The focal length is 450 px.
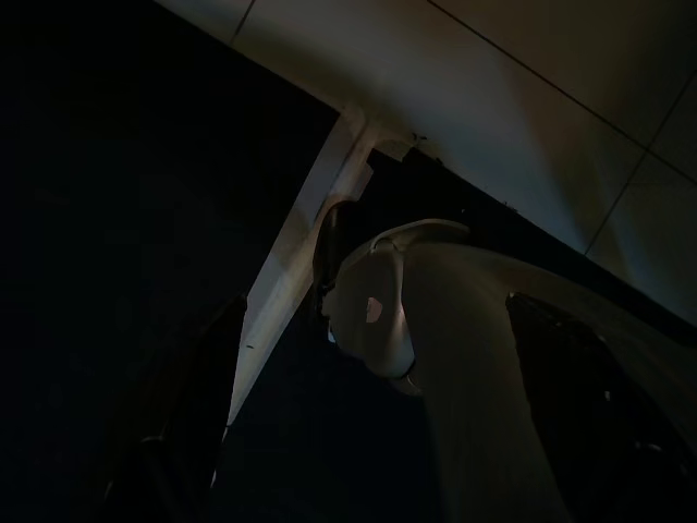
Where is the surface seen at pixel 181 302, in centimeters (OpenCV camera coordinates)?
(-19.3, 4.7, 49.9)

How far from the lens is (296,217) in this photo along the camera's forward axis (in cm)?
51.6

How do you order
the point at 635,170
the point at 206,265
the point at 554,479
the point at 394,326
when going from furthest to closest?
the point at 635,170 > the point at 206,265 > the point at 394,326 > the point at 554,479

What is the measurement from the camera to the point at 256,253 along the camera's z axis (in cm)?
51.2

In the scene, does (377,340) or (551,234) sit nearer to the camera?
(377,340)

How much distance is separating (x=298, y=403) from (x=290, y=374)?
1.52 inches

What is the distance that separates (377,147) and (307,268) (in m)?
0.164

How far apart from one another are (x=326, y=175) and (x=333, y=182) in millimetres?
12

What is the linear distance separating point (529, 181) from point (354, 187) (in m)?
0.231

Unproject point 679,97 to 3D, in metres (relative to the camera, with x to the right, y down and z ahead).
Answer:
(0.444, -0.222, 0.606)

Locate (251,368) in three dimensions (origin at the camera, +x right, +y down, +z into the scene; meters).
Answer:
(-0.121, 0.128, 0.528)

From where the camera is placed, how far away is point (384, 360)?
8.90 inches

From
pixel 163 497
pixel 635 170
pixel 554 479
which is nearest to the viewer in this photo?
pixel 163 497

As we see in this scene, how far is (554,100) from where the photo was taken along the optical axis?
565 millimetres

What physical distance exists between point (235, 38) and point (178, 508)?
1.647 feet

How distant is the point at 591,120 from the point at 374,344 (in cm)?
51.4

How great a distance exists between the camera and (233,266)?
50.8 cm

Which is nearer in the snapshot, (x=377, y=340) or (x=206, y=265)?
(x=377, y=340)

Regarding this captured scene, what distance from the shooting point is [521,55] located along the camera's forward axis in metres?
0.544

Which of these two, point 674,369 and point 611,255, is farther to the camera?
point 611,255

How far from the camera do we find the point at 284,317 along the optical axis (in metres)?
0.531

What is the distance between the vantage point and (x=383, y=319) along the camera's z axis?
0.227 metres

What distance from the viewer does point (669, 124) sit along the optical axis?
0.609 metres
